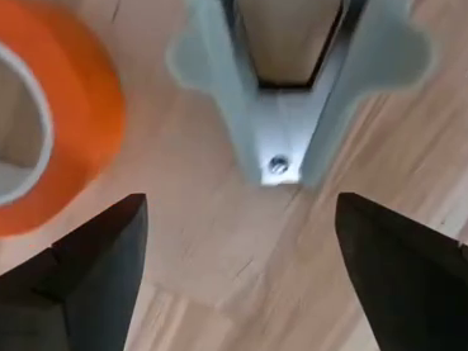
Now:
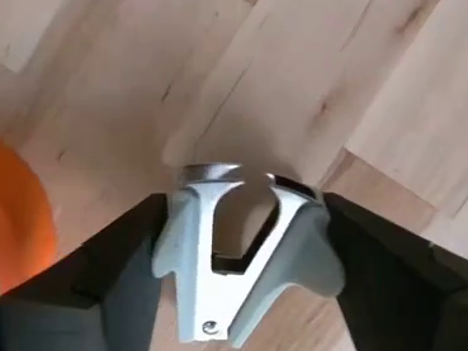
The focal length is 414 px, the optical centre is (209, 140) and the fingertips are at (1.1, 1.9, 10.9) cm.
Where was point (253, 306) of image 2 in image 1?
[326, 129]
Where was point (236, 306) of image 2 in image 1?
[309, 135]
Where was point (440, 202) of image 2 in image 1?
out of view
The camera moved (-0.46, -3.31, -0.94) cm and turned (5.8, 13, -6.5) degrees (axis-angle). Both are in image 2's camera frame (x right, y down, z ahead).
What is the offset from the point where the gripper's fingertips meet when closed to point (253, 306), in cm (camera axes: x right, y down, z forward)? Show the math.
Same point in image 1: (326, 129)
Lens distortion: small
Without the rotation = (326, 129) rotated by (-5.8, -13, 6.5) degrees = (228, 178)
Parallax in y = 178 - 306 = -128 px
Pixels from centre = 178 - 140 = 38 px
Depth = (focal length * move down - pixels from centre * move ahead) / parallax = (414 * (-3.31) - 38 * (-0.94)) / (-128) = (-1370.34 - (-35.72)) / (-128) = -1334.62 / (-128) = 10.4 cm
Right of the camera = (x - centre x) * depth / focal length = (253 - 209) * 10.4 / 414 = 1.1 cm
Down from the camera = (y - centre y) * depth / focal length = (306 - 140) * 10.4 / 414 = 4.2 cm
Offset = (right, down, depth) - fingertips = (1.1, 4.2, 10.4) - (1.1, 1.9, 10.9) = (0.0, 2.3, -0.5) cm
Would the fingertips close on that exact spot? no
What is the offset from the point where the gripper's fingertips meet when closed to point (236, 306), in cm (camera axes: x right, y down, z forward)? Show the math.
Same point in image 1: (309, 135)
Lens distortion: small
Without the rotation = (309, 135) rotated by (-5.8, -13, 6.5) degrees = (211, 183)
Parallax in y = 183 - 306 = -123 px
Pixels from centre = 183 - 140 = 43 px
Depth = (focal length * move down - pixels from centre * move ahead) / parallax = (414 * (-3.31) - 43 * (-0.94)) / (-123) = (-1370.34 - (-40.42)) / (-123) = -1329.92 / (-123) = 10.8 cm
Right of the camera = (x - centre x) * depth / focal length = (236 - 209) * 10.8 / 414 = 0.7 cm
Down from the camera = (y - centre y) * depth / focal length = (306 - 140) * 10.8 / 414 = 4.3 cm
Offset = (right, down, depth) - fingertips = (0.7, 4.3, 10.8) - (1.1, 1.9, 10.9) = (-0.4, 2.4, -0.1) cm
Would the fingertips close on that exact spot? no
